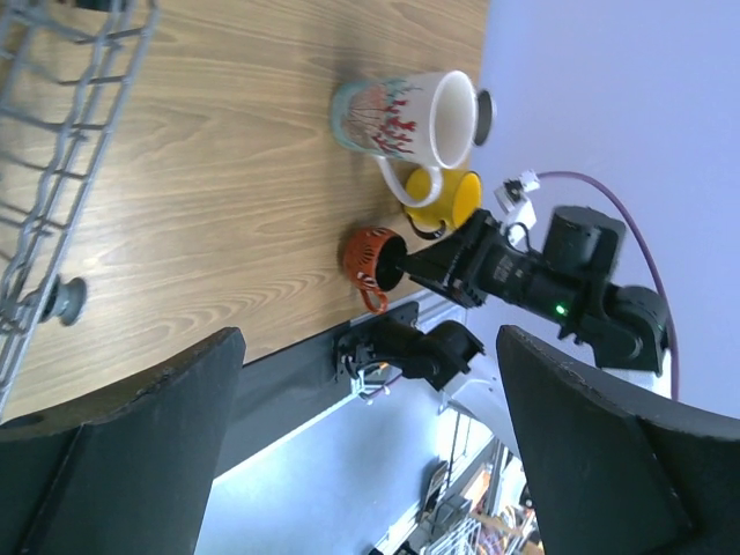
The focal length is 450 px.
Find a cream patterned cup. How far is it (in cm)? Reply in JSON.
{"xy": [405, 116], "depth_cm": 43.5}
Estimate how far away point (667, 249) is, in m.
0.70
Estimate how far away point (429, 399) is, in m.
0.92
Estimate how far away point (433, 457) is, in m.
1.01
